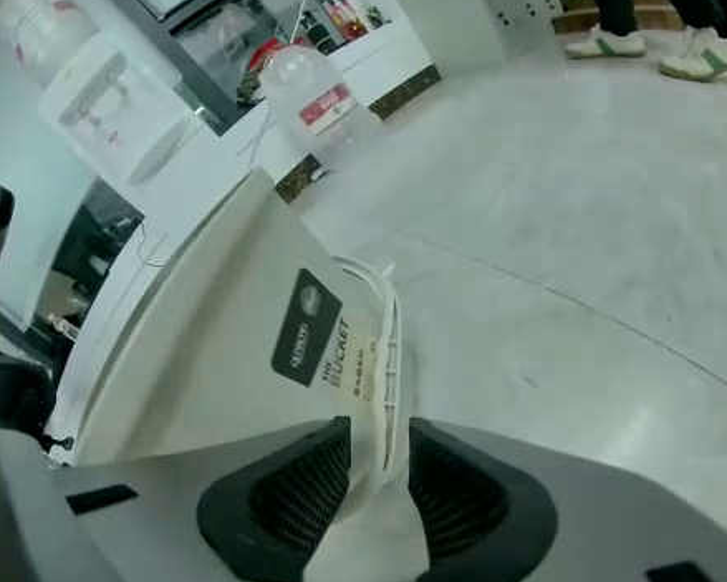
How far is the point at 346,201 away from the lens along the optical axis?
0.680 metres

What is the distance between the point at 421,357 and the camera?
0.266 metres

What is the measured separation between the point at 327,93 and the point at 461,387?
0.918 metres

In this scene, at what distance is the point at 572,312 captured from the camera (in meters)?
0.193

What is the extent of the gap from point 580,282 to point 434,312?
0.162 m

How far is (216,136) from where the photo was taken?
1.952ft

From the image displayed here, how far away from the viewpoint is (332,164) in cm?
92.0

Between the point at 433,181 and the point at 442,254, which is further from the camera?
the point at 433,181

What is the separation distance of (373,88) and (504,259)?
46.58 inches

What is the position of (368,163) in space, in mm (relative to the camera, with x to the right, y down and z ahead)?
(14, -427, 789)

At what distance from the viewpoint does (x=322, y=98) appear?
2.338 feet

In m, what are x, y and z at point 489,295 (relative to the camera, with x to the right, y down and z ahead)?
(0.140, 0.005, 0.259)

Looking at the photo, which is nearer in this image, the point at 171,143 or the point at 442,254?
the point at 442,254

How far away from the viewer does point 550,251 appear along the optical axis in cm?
24.1

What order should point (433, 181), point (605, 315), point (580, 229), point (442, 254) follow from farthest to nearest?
point (433, 181)
point (442, 254)
point (580, 229)
point (605, 315)

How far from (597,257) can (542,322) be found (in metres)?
0.098

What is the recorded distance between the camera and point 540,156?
1.108 feet

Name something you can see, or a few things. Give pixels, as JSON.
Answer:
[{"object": "container", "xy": [206, 335]}]
